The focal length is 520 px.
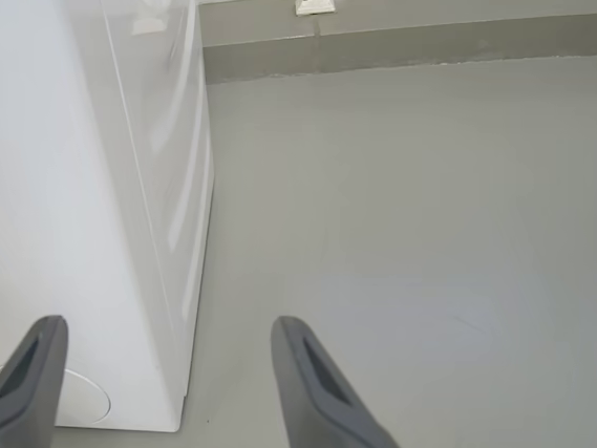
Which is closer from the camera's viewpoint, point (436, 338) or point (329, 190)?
point (436, 338)

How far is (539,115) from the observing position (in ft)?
2.810

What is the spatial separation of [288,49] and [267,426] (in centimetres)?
69.0

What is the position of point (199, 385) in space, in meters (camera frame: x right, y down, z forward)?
(-0.090, 0.153, 0.486)

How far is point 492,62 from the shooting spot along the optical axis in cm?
99.6

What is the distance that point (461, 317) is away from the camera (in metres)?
0.566

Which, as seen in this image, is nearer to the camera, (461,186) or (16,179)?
(16,179)

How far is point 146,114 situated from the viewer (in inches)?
12.67

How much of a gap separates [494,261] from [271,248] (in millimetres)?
234

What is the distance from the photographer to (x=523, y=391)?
0.503m

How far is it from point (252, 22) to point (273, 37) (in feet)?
0.260

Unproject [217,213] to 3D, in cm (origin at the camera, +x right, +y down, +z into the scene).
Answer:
(-10.4, -1.5, 68.7)

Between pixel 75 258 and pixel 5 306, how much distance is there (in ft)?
0.256

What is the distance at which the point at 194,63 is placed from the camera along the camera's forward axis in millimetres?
541

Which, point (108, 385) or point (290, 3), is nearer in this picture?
point (108, 385)

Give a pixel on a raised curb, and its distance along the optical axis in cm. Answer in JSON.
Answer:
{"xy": [531, 29], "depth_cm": 98.1}

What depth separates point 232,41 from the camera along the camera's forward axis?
0.945 m

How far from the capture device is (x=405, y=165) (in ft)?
2.516
